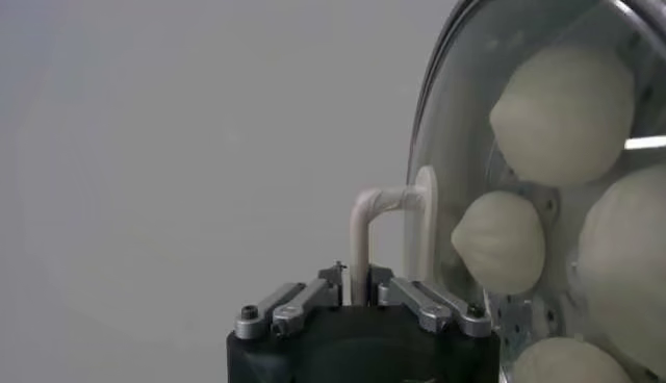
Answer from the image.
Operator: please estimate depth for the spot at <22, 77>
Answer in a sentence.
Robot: The range from the camera to the spot at <22, 77> is 44.1 cm.
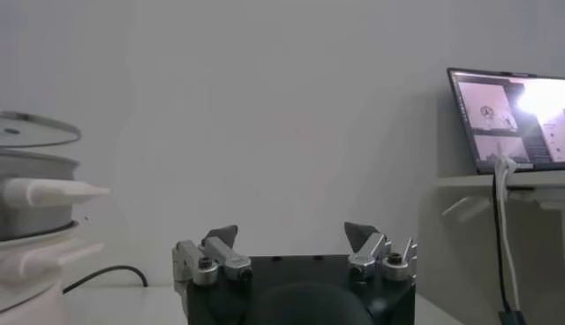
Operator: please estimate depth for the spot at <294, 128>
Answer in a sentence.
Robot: The range from the camera to the spot at <294, 128> is 62.5 cm.
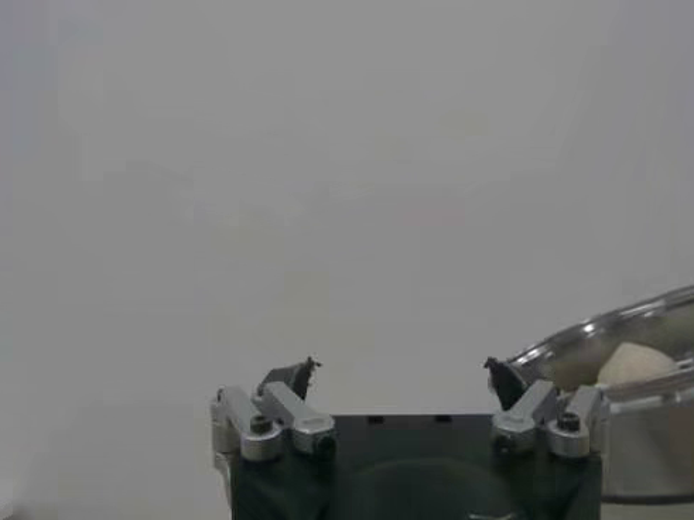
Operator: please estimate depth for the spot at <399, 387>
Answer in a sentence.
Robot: The range from the camera to the spot at <399, 387> is 67.1 cm.
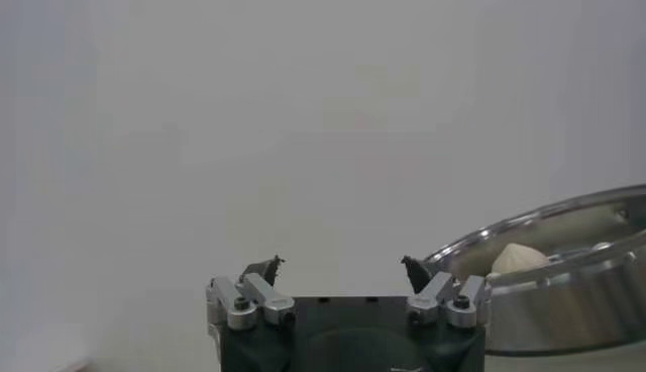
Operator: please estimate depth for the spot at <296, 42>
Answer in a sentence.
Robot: The range from the camera to the spot at <296, 42> is 70.0 cm.
